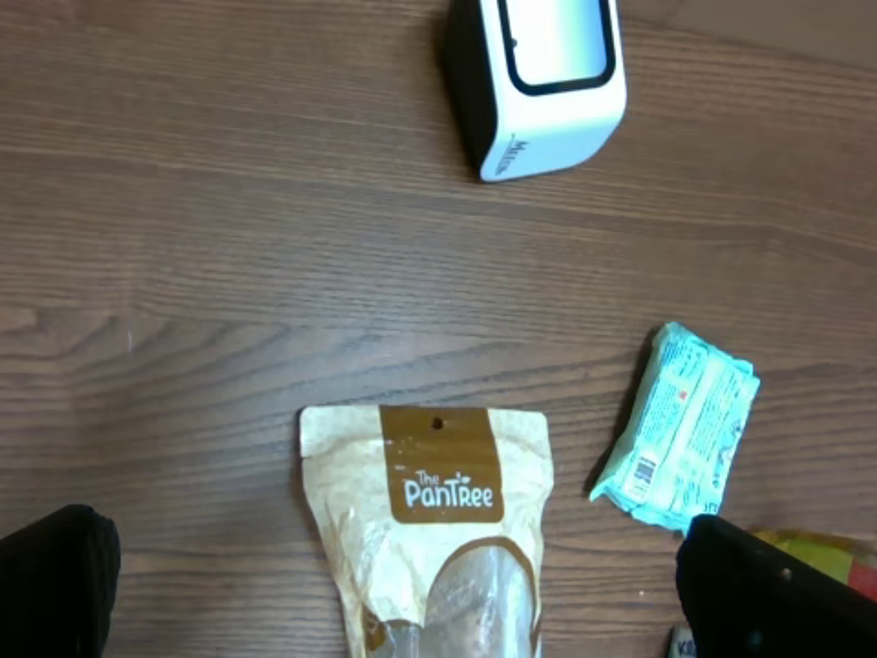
**If someone viewed this photo upside down, would the white barcode scanner look lower than the packet seen at [424, 477] to them? Return JSON.**
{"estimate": "yes"}

**If the gripper and the white barcode scanner were listed in the camera's left-to-right order, would the white barcode scanner come last? Return JSON.**
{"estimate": "yes"}

